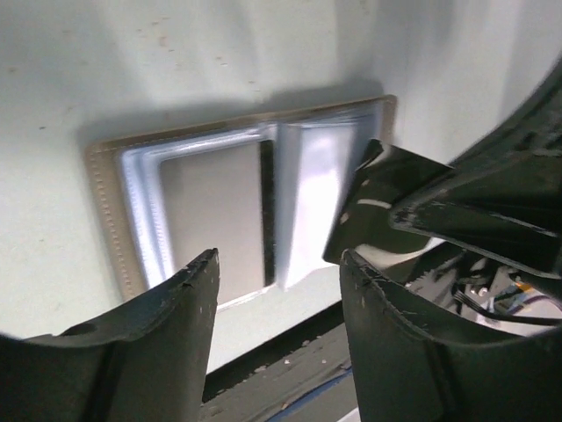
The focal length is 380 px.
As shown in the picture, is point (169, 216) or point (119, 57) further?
point (169, 216)

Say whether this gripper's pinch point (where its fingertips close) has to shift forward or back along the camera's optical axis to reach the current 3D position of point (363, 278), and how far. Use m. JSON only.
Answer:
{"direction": "back", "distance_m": 0.039}

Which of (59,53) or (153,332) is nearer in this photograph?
(153,332)

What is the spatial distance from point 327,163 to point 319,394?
0.201 metres

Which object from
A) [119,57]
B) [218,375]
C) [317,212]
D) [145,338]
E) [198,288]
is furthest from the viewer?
[218,375]

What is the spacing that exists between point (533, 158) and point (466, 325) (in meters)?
0.108

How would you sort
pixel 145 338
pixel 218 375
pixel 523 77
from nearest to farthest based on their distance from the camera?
pixel 145 338
pixel 218 375
pixel 523 77

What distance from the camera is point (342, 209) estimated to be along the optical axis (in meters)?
0.216

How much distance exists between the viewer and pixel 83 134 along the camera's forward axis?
5.63 inches

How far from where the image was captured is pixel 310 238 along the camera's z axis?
0.213 m

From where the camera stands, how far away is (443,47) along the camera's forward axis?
0.716 ft

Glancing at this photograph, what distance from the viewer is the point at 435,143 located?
25.1 centimetres

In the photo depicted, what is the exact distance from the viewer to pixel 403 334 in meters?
0.072

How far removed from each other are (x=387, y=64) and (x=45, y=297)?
0.659 ft

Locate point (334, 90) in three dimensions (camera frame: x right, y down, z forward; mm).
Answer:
(27, -61, 192)

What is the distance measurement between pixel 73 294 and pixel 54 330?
20 millimetres

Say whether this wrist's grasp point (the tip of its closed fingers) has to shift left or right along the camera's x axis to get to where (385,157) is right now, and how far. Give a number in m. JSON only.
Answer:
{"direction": "right", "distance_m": 0.054}

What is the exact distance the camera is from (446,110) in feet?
0.795

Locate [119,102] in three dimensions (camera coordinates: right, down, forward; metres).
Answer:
(-0.062, -0.042, 0.145)

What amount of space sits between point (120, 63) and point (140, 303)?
9.4 centimetres

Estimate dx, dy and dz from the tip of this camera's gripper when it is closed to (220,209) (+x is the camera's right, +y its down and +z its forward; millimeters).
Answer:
(-29, -20, 38)

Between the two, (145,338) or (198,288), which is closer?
(145,338)

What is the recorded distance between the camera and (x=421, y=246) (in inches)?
8.72

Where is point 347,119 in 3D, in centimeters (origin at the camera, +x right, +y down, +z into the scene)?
(3.5, -4.8, 19.9)

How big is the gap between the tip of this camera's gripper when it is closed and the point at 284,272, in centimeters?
7.0

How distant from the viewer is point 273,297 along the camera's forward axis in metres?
0.235

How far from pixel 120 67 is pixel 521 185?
17.0cm
